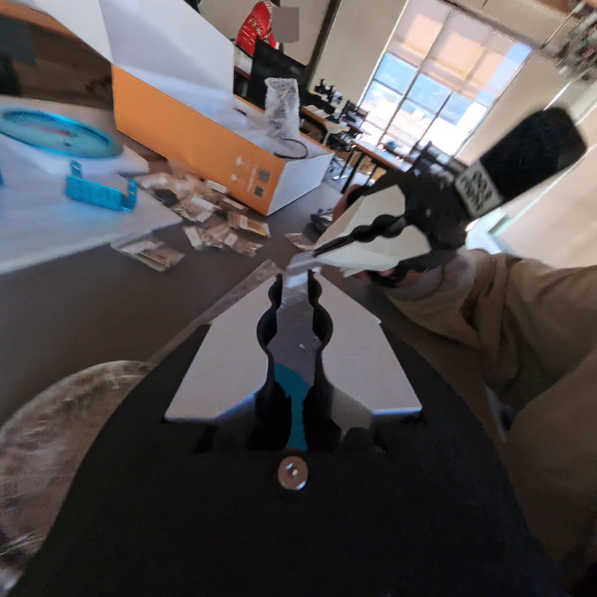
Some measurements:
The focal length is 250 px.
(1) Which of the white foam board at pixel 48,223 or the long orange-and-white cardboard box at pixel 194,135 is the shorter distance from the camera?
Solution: The white foam board
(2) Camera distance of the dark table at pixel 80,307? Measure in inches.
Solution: Approximately 7.2 in
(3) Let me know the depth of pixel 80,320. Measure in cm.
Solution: Approximately 17.6 cm
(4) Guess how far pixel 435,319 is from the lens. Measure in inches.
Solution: Approximately 14.1 in
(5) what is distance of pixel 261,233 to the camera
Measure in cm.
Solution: Approximately 35.9 cm
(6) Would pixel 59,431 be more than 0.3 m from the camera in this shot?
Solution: No
